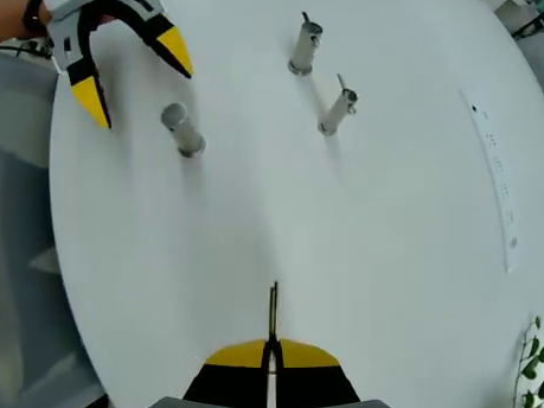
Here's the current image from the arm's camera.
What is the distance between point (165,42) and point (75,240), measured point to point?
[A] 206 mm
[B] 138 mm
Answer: [A] 206 mm
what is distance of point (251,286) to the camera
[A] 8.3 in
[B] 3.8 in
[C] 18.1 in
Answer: [A] 8.3 in
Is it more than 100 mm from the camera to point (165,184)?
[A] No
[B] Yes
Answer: [B] Yes
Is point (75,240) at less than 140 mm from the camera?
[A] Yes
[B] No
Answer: [B] No
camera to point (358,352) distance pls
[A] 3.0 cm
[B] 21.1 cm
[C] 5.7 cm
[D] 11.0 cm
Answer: [B] 21.1 cm
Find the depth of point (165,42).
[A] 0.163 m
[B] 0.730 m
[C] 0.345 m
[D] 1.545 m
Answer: [A] 0.163 m
